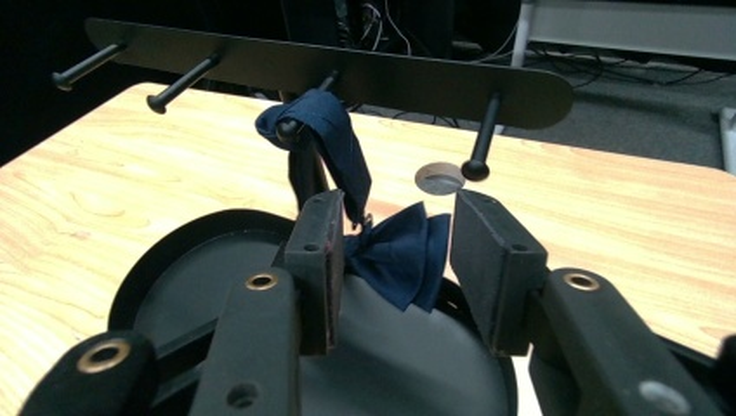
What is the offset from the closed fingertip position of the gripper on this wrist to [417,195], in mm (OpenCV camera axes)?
(39, -19, 250)

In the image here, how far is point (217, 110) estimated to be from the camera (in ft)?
1.733

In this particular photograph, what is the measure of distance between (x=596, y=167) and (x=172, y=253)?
39.9cm

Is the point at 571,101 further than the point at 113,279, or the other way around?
the point at 113,279

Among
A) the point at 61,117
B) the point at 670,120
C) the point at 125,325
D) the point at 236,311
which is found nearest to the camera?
the point at 236,311

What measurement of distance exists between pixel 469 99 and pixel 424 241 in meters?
0.071

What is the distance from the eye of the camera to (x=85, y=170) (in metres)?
0.465

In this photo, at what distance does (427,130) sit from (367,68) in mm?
291

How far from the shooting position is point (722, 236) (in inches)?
11.42

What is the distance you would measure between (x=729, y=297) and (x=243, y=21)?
1.649 meters

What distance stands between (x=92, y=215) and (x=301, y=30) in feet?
4.501

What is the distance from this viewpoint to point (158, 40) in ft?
0.621

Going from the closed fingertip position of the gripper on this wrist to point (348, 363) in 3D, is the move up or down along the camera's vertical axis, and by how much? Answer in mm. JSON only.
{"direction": "down", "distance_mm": 99}

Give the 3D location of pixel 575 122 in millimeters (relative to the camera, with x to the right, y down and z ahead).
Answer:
(796, -328, 1435)

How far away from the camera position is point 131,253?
0.356 metres

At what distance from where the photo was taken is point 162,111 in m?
0.159

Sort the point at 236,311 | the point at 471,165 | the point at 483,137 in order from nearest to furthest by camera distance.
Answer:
the point at 236,311 → the point at 471,165 → the point at 483,137

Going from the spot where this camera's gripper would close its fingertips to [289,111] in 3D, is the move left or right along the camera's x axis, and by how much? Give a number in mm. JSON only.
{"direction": "left", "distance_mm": 38}

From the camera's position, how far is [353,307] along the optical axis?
0.283 m

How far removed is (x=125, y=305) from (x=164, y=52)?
0.203 metres

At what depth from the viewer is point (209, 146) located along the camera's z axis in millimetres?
467

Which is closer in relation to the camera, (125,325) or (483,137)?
(483,137)

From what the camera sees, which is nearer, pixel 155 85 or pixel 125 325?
pixel 125 325

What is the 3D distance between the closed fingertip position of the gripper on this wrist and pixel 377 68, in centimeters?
7.1

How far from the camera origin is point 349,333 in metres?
0.269

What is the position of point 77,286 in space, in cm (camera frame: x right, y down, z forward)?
(-26.1, 7.1, 33.7)

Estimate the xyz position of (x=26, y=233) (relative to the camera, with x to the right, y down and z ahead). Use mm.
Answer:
(-361, 27, 398)
